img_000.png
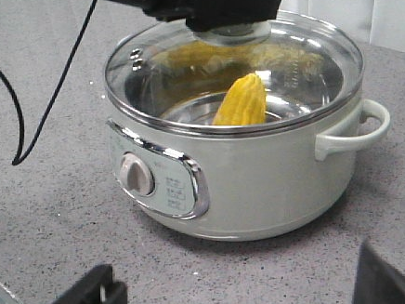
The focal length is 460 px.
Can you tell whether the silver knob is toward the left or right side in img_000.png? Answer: left
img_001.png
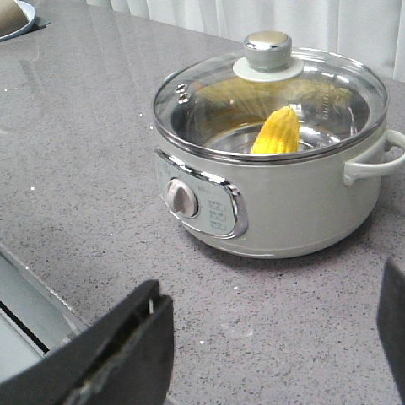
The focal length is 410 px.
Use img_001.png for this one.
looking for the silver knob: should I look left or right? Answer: right
